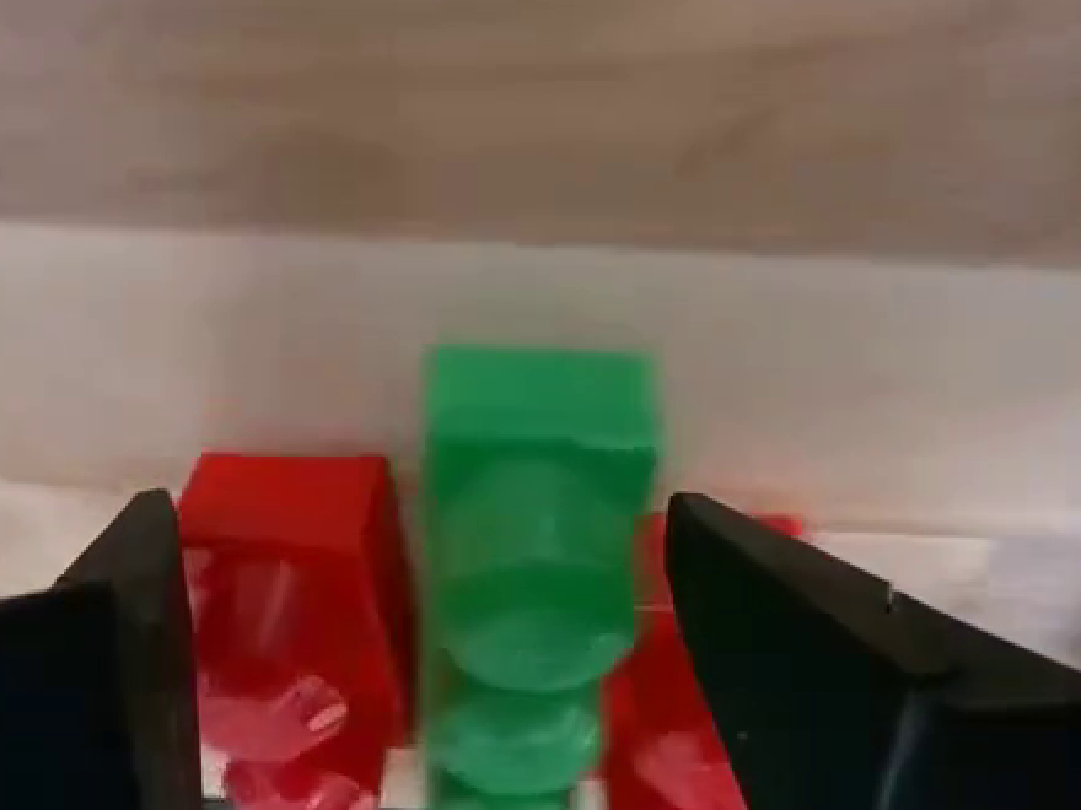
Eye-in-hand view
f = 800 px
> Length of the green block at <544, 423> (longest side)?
1.7 inches.
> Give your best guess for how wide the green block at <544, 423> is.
1.1 inches.
